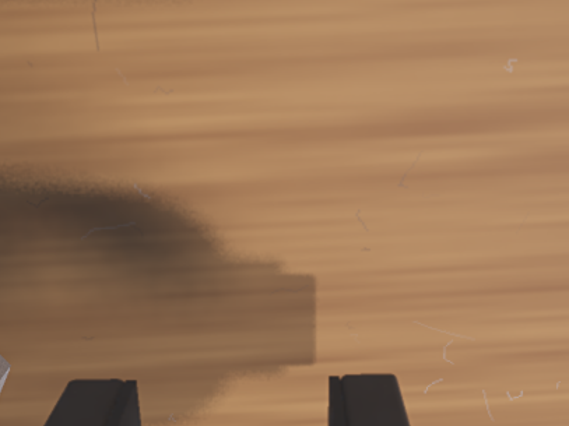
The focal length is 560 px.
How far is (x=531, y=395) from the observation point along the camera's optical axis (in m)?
0.138

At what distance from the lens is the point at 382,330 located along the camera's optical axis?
131 millimetres

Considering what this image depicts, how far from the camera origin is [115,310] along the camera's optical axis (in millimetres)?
129

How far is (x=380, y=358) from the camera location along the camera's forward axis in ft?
0.439

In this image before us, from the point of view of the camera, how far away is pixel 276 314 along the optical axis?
130 mm

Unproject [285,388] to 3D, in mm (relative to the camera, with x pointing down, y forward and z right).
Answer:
(41, 137, 1)

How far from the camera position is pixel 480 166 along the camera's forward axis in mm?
116

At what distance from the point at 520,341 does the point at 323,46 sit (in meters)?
0.082

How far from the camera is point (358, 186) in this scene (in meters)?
0.118

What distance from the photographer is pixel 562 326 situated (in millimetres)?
131

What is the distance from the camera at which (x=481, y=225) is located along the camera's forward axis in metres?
0.121

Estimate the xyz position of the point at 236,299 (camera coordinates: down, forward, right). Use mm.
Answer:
(19, 128, -10)

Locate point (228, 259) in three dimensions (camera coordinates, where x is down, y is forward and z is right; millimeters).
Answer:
(10, 124, -12)
